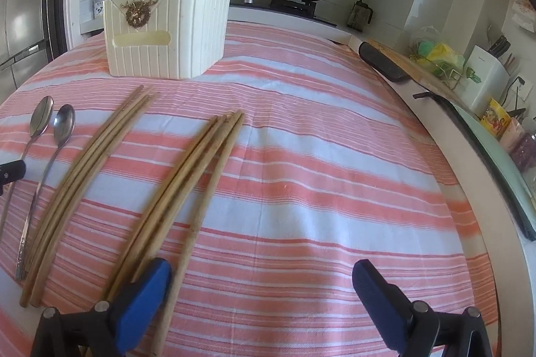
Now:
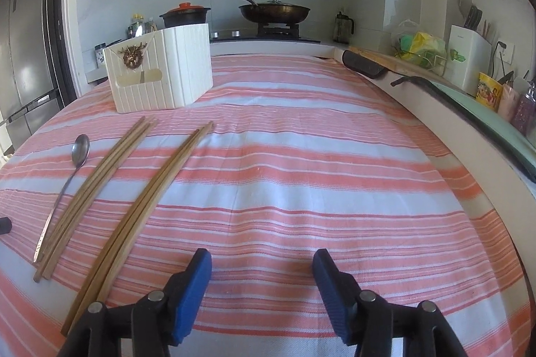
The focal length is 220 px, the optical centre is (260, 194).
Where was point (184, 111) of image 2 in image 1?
[190, 85]
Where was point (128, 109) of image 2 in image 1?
[123, 72]
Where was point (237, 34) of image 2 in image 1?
[250, 0]
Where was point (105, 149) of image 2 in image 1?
[94, 124]
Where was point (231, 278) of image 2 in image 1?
[261, 324]
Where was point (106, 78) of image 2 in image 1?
[101, 31]
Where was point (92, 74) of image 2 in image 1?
[87, 24]
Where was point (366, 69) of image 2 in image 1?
[385, 69]
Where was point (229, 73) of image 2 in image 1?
[241, 44]
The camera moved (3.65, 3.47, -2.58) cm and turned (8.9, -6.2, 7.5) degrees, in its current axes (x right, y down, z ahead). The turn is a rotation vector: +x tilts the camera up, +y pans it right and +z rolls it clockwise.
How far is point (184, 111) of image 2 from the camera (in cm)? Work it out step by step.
Same point in image 1: (190, 85)
Lens distortion: too large to triangulate
Depth by eye ≈ 27.8 cm
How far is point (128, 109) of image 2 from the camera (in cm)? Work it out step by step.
Same point in image 1: (123, 72)
Lens distortion: too large to triangulate
Depth by eye ≈ 29.8 cm
